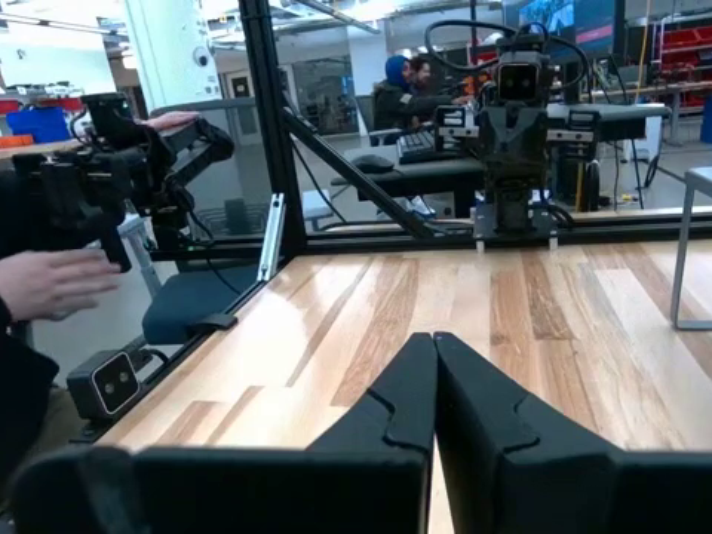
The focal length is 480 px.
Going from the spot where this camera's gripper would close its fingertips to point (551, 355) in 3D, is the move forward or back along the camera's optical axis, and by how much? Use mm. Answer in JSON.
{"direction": "forward", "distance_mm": 325}

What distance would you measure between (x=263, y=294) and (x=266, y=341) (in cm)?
14.7

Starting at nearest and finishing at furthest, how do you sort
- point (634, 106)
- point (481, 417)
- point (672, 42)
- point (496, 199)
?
1. point (481, 417)
2. point (496, 199)
3. point (634, 106)
4. point (672, 42)

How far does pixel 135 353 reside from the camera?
0.474 metres

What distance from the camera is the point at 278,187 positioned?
0.785 m

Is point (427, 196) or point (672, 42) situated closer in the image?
point (427, 196)

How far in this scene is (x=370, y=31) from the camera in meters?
4.173

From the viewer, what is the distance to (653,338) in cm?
43.5

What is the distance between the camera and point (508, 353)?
0.446m

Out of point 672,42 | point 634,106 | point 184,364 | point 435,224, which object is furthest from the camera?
point 672,42

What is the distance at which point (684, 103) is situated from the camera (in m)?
5.034

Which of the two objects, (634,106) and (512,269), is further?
(634,106)

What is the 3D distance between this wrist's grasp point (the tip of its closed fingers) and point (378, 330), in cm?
42.3

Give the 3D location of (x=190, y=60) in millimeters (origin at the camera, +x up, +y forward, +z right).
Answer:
(1635, 3894, -1299)

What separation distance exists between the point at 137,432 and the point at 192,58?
13.349ft

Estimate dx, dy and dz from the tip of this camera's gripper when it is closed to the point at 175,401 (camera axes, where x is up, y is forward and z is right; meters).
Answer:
(-0.104, 0.342, -0.182)

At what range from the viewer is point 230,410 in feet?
1.395

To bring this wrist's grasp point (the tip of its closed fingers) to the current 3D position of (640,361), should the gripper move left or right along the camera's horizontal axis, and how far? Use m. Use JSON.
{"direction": "right", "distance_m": 0.232}

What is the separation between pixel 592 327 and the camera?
0.471 m

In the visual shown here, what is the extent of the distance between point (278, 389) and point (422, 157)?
876 millimetres

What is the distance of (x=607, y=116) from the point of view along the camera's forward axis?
1.073m

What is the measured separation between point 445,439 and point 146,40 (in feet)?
14.281

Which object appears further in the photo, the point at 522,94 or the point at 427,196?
the point at 427,196

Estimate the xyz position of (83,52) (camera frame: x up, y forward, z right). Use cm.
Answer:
(208.0, 483.7, -263.1)

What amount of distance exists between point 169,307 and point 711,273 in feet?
4.456

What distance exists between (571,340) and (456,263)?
25.7 centimetres

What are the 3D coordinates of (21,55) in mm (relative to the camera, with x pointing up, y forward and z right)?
(1939, 4610, -3058)
